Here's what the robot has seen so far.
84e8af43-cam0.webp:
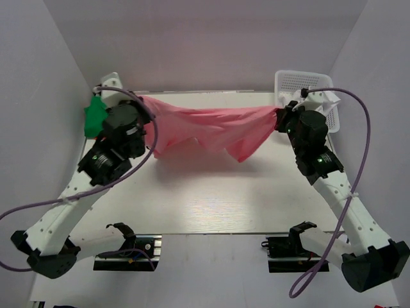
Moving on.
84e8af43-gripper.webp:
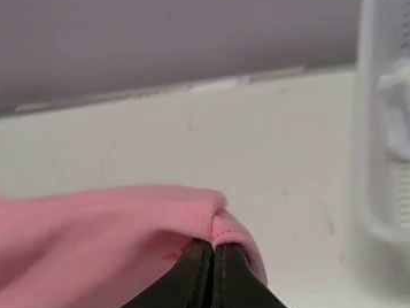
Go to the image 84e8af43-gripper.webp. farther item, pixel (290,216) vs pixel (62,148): pixel (62,148)
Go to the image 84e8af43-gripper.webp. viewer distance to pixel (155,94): 673 mm
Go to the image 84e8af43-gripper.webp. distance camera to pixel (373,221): 354 mm
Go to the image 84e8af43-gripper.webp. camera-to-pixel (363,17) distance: 499 mm
